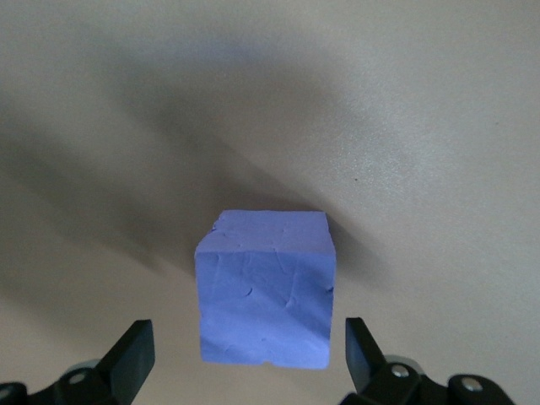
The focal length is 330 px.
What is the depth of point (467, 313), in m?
0.199
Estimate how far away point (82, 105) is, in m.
0.179
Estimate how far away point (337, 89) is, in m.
0.168
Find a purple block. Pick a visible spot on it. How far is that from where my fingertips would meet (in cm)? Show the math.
Where the fingertips would meet: pixel (250, 322), depth ≈ 16.4 cm
Purple block: pixel (265, 263), depth ≈ 13.7 cm
Ahead = object depth − fingertip depth = 13.7 − 16.4 = -2.7 cm
Right of the fingertips ≈ 0.8 cm
Down from the fingertips ≈ -3.5 cm
Straight-line distance = √(ahead² + right² + down²) = √((-2.7)² + 0.8² + (-3.5)²) = 4.5 cm
